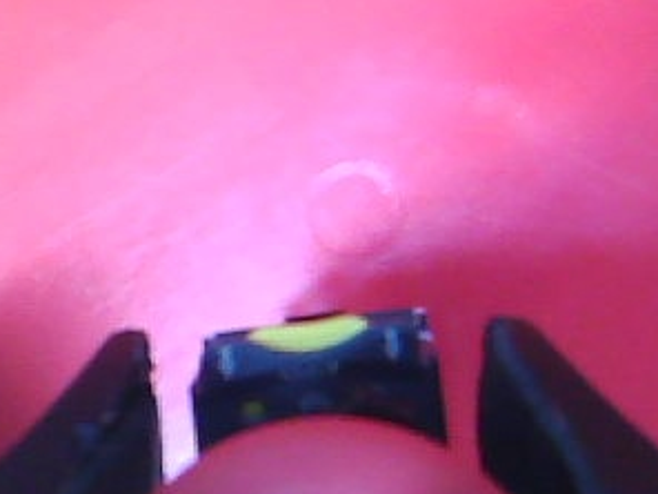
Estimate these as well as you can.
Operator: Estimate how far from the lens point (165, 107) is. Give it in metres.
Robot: 0.185 metres
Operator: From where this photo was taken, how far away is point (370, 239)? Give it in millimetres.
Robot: 176 millimetres
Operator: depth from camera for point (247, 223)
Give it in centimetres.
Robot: 18.1 centimetres
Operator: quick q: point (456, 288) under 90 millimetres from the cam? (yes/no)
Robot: no
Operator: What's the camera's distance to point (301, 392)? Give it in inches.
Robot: 3.9 inches
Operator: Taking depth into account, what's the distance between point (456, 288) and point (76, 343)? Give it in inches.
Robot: 2.5 inches
